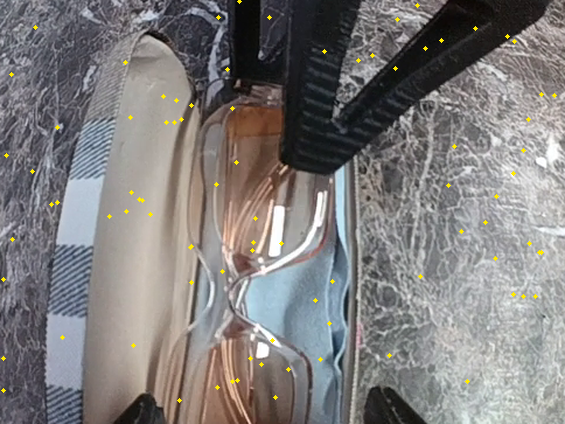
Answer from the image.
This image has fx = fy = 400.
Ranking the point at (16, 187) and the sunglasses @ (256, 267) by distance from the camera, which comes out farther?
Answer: point at (16, 187)
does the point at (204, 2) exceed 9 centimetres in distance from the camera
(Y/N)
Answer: Y
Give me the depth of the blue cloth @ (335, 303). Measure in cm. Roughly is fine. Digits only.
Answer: 12
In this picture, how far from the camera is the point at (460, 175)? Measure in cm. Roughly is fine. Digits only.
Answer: 16
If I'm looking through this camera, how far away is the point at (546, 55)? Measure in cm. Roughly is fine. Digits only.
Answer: 17
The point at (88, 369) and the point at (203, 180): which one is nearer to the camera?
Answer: point at (88, 369)
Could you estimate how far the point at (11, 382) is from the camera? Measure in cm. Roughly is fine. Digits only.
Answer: 15
